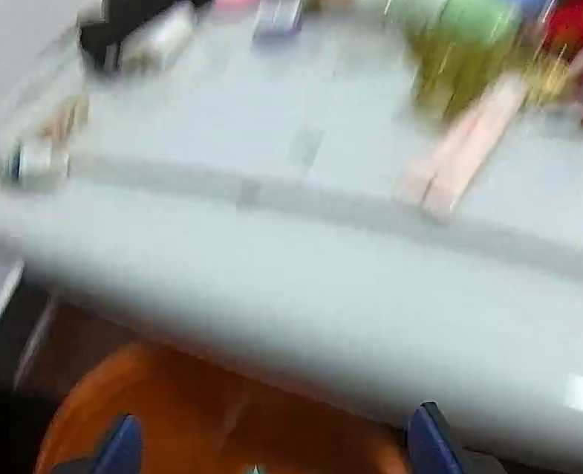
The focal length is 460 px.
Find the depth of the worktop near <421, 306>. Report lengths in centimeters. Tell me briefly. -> Its depth is about 16.5 cm.
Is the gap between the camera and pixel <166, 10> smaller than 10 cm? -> No.
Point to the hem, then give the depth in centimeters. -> I can't tell, because I don't see any hem.
